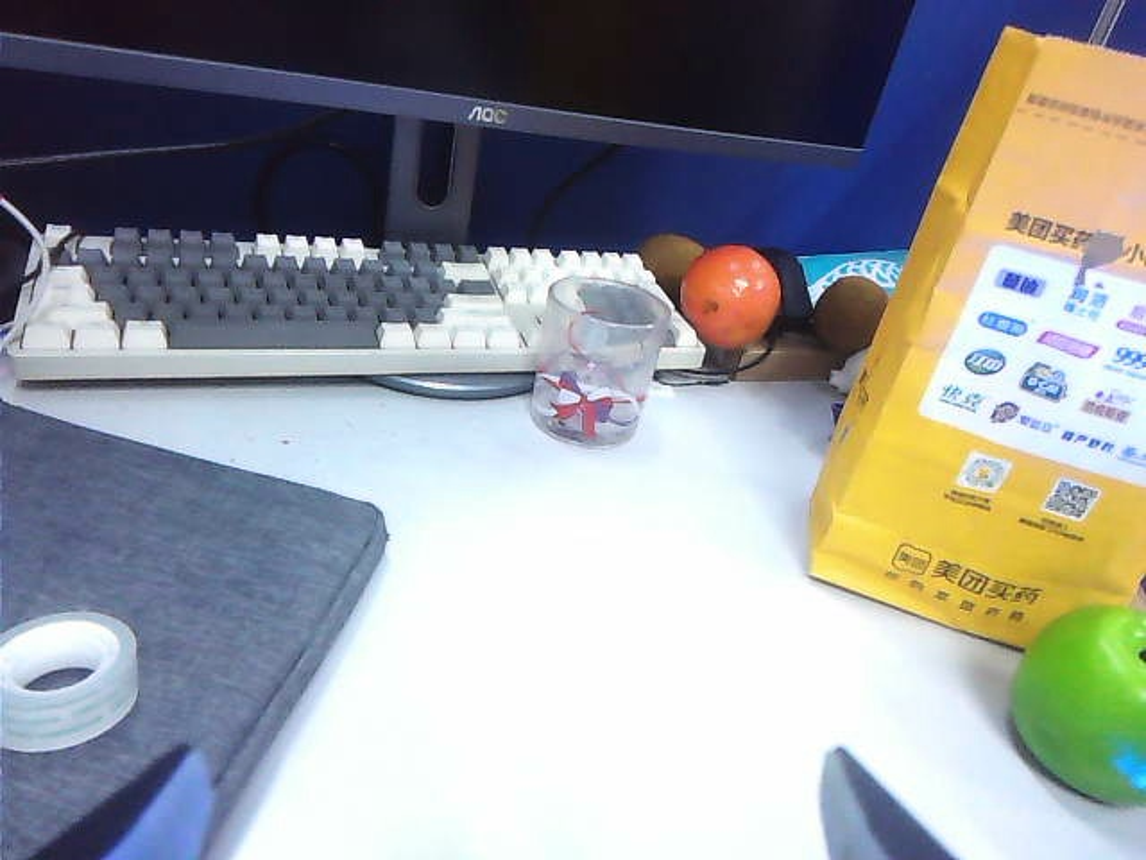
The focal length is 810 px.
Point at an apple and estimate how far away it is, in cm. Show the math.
Position in the image: (1082, 699)
Opposite edges: (1077, 610), (1077, 792)
Apparent size = 792 - 610 = 182 px
Physical size ~ 7.7 cm
Distance = focal length * physical size / apparent size = 810 * 7.7 / 182 = 34.3 cm
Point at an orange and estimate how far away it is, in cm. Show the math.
Position in the image: (729, 296)
Opposite edges: (702, 252), (761, 338)
Apparent size = sqrt((761 - 702)**2 + (338 - 252)**2) = 104 px
Physical size ~ 8.1 cm
Distance = focal length * physical size / apparent size = 810 * 8.1 / 104 = 63.1 cm
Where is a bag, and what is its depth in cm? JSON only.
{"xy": [1001, 359], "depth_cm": 36.7}
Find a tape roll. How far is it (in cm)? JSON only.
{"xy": [65, 678], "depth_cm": 27.6}
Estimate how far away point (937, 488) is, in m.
0.40
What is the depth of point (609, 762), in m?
0.33
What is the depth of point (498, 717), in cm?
33.5
